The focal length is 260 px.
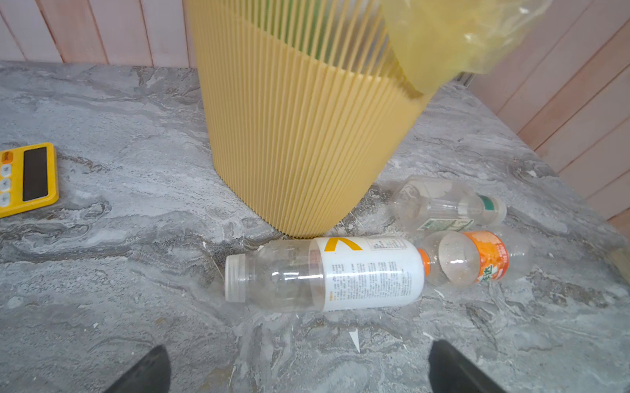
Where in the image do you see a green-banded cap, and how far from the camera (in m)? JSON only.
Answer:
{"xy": [492, 205], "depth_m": 0.366}

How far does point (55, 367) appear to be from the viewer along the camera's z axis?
0.190 metres

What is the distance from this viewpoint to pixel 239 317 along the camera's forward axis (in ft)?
0.800

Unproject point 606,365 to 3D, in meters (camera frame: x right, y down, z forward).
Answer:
(0.330, 0.180, 0.310)

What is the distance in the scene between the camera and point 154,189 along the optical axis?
304 millimetres

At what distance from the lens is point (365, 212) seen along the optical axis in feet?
1.195

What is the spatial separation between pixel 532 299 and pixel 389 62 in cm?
35.5

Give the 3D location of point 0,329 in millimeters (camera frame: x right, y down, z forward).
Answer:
(-254, 100, 194)

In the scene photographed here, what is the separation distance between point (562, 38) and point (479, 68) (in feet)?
2.049

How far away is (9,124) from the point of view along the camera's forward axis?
311 mm

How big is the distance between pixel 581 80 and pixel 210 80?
70.5cm

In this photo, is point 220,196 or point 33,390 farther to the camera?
point 220,196

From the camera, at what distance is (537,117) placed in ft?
2.064

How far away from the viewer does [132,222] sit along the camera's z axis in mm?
274

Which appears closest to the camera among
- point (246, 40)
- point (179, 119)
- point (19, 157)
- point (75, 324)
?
point (246, 40)

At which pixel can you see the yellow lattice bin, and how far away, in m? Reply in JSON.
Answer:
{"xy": [298, 128], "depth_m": 0.196}

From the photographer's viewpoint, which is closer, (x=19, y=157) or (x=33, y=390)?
(x=33, y=390)

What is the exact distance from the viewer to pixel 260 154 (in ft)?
0.796

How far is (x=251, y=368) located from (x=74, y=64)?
1.656 ft
